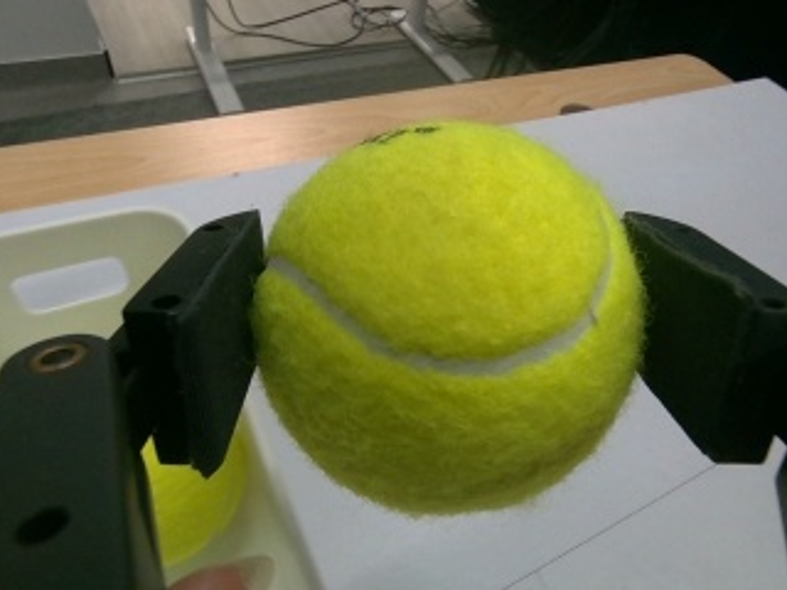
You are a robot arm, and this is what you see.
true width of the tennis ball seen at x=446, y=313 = 0.05 m.
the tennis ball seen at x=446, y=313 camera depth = 0.06 m.
